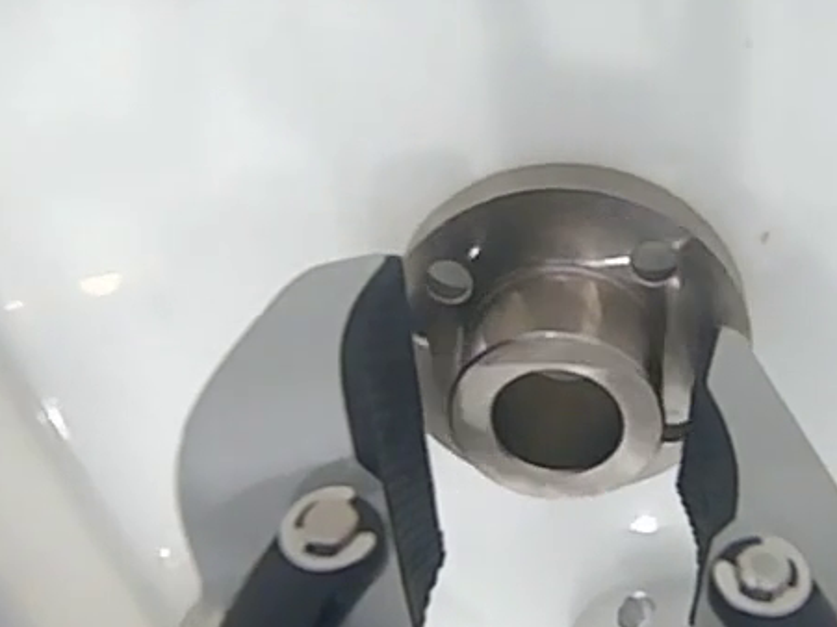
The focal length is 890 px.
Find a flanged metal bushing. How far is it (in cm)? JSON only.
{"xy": [576, 290], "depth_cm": 12.3}
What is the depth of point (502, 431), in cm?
12.9
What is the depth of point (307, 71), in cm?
12.3
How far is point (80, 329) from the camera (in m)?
0.155
